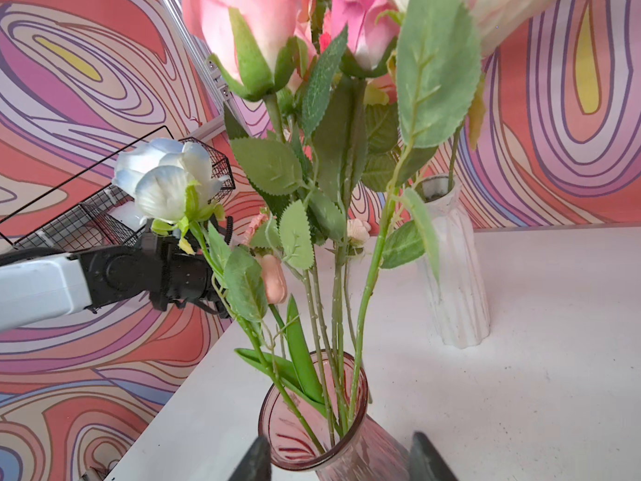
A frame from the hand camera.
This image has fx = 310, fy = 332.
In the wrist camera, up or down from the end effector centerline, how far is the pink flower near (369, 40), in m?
Up by 0.115 m
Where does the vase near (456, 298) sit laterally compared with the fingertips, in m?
Right by 0.168 m
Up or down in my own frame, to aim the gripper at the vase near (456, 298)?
Down
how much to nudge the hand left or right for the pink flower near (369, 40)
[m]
Right by 0.020 m
